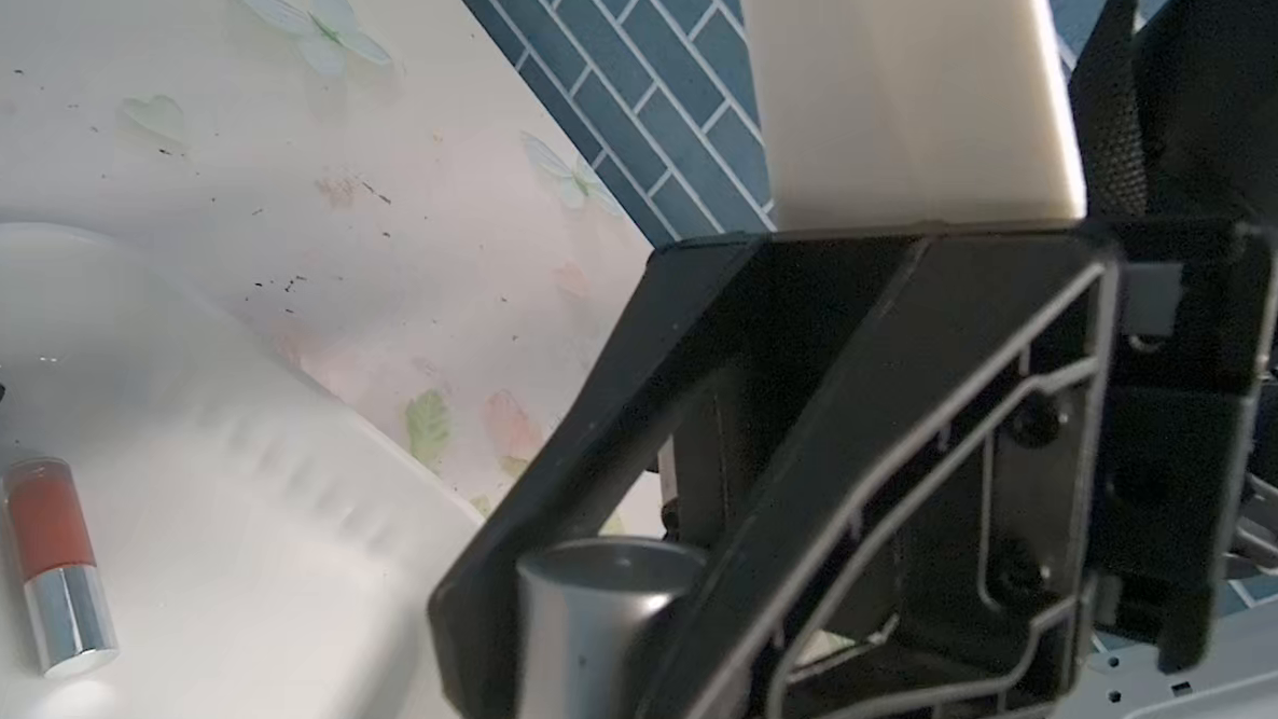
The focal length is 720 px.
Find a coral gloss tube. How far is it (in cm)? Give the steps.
Position in the image: (45, 519)
Opposite edges: (28, 461), (84, 672)
Size in the image = √((84 - 28)² + (672 - 461)²) = 218 px
Real size ≈ 7.6 cm
Depth = focal length · real size / size in the image = 720 · 7.6 / 218 = 25.1 cm
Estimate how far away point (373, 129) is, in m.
0.523
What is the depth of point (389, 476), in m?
0.330
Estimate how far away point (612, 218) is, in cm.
69.6
